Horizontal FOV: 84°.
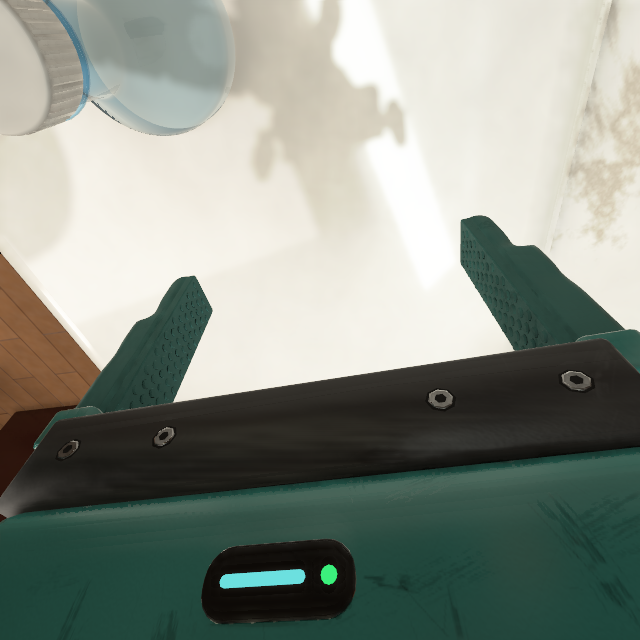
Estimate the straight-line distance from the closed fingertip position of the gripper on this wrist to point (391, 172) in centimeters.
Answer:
10.1

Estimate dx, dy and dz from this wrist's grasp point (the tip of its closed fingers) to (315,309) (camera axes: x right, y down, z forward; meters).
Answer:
(-0.006, 0.013, 0.130)

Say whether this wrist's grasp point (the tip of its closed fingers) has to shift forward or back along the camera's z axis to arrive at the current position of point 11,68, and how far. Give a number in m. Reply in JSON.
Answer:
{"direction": "back", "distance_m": 0.066}

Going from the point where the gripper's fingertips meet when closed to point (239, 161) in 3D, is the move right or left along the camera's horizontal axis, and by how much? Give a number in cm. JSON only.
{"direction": "left", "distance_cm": 5.0}

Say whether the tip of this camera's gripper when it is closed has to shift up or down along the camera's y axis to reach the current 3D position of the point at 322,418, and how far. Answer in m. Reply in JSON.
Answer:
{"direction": "down", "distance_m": 0.039}

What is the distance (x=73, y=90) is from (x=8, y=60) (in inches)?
0.58

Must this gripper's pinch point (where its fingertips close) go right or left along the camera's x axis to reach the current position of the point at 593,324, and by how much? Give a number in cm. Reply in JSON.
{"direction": "right", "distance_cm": 5.9}

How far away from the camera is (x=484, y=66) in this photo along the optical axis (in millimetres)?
180

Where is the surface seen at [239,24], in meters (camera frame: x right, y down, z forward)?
(-0.039, -0.143, 0.172)

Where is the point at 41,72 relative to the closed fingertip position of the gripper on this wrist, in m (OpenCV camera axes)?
(-0.070, -0.038, -0.066)

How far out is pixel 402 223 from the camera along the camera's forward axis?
9.23 inches

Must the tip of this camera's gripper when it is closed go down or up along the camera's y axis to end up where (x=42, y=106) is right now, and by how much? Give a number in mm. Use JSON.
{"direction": "up", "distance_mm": 33}

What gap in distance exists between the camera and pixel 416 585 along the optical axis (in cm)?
3.9

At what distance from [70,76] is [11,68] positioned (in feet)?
0.041

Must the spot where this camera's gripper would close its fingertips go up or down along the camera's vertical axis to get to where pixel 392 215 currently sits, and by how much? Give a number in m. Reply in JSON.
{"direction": "up", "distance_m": 0.046}

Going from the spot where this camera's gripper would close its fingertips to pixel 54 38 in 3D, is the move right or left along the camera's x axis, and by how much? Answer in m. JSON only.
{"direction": "left", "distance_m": 0.068}

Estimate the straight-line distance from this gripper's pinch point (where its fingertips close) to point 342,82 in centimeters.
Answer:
10.9

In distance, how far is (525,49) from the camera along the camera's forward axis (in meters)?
0.176

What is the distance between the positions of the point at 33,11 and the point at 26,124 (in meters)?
0.025

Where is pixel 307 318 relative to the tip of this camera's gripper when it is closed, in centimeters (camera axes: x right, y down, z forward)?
(-1.2, 2.1, 13.6)
